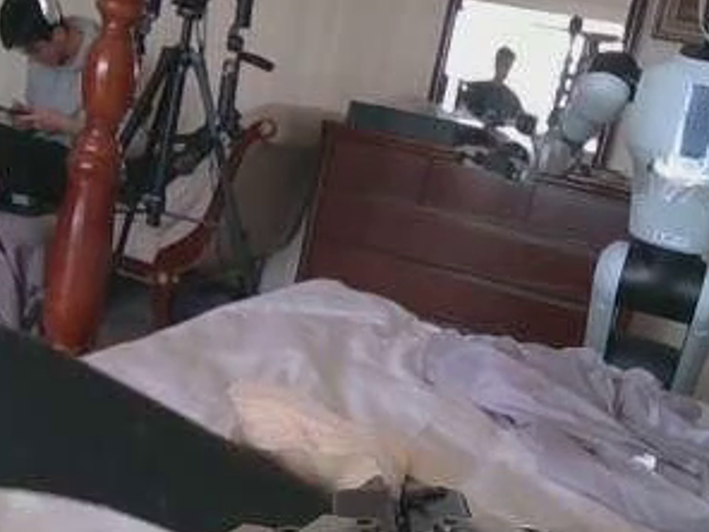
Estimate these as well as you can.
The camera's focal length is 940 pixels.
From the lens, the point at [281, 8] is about 381.6 cm away.
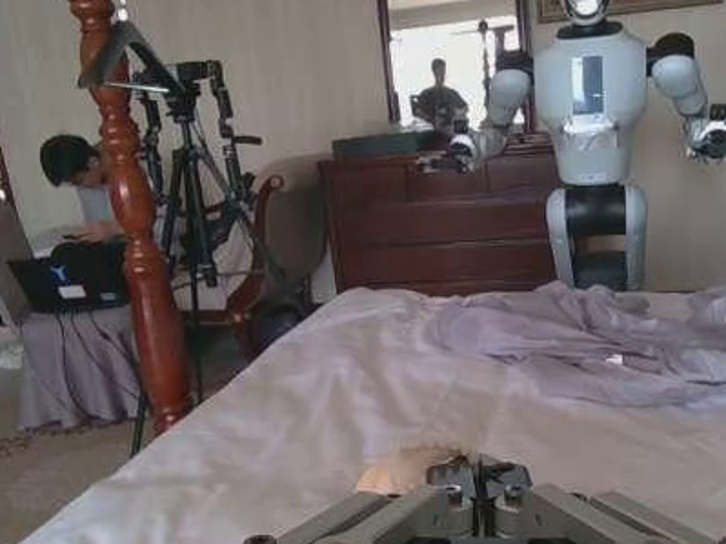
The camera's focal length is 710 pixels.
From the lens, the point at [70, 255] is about 280.3 cm away.
